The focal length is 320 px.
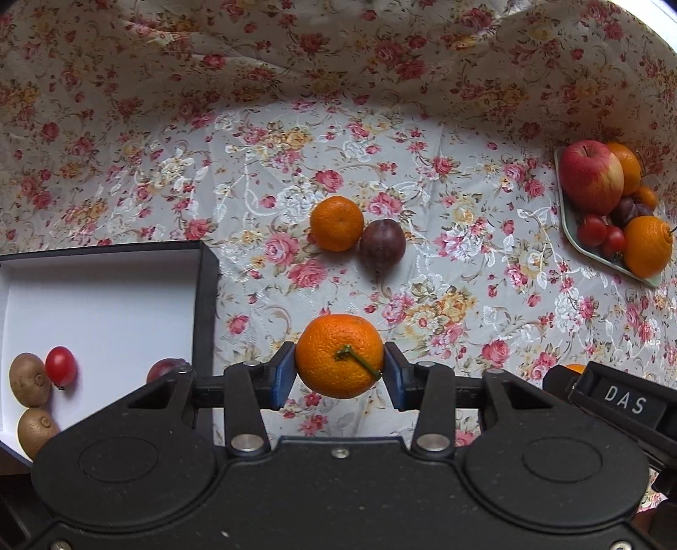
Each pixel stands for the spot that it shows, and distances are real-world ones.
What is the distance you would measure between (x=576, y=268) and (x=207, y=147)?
0.38m

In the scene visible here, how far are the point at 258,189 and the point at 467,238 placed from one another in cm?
18.3

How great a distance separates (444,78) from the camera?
260mm

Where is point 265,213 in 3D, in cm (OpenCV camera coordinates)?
(-6.4, -5.1, 25.4)

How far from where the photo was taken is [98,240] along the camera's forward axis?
24.6 centimetres

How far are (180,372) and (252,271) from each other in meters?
0.15

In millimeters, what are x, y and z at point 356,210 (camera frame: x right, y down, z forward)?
(10, -47, 224)

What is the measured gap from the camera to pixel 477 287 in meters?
0.23

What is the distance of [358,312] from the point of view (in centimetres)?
22.8

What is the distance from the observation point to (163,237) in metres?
0.25

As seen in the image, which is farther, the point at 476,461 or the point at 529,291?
the point at 529,291

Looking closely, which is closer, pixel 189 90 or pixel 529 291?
pixel 529 291

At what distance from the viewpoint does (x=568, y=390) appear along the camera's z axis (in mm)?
117

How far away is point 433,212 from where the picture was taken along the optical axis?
0.839 feet

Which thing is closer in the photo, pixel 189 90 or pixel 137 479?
pixel 137 479

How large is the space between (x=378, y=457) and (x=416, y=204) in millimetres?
230

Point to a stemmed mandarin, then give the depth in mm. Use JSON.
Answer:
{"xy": [339, 358], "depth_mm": 126}

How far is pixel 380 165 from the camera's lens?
0.27 meters
